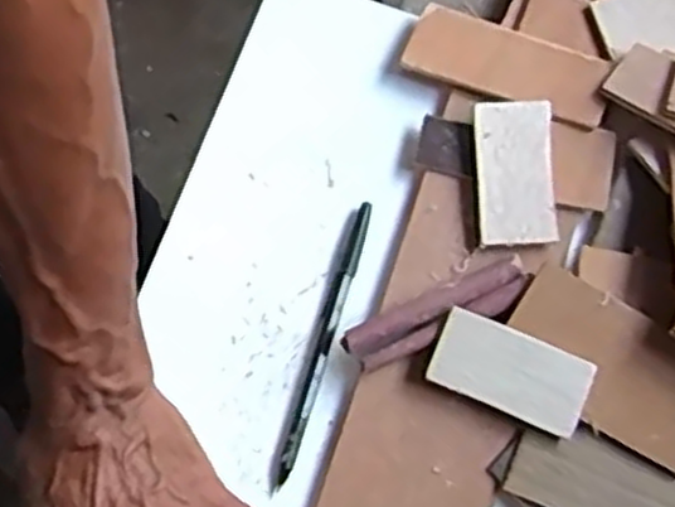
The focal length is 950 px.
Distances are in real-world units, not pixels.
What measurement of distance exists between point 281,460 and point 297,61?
22.1 cm

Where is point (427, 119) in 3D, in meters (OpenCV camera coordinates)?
(0.049, -0.073, 0.516)

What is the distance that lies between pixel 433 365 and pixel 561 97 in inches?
6.35

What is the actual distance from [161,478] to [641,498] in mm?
230

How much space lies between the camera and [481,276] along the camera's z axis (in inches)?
19.17

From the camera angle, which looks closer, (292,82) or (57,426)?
(57,426)

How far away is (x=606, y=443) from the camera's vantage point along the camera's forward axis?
1.524 ft

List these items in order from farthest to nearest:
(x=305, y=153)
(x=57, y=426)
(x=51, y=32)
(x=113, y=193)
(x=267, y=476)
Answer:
(x=305, y=153)
(x=267, y=476)
(x=57, y=426)
(x=113, y=193)
(x=51, y=32)

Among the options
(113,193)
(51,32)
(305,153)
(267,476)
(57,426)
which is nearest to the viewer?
(51,32)

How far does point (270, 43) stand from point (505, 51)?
13.2cm

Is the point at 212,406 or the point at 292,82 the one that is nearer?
the point at 212,406

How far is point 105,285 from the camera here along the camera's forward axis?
1.258 ft

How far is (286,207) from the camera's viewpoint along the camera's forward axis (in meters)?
0.516

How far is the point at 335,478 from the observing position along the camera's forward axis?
47.3 centimetres

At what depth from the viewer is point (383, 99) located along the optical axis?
0.528 m

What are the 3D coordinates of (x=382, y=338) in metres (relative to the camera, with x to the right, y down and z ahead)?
(0.022, 0.042, 0.474)

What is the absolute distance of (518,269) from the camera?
0.485 m

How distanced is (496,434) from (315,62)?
0.228m

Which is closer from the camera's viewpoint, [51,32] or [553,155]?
[51,32]

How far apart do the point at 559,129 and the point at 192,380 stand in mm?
234

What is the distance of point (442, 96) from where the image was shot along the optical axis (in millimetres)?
520

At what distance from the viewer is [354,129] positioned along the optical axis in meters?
0.525

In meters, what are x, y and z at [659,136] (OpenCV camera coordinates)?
(0.168, -0.061, 0.494)
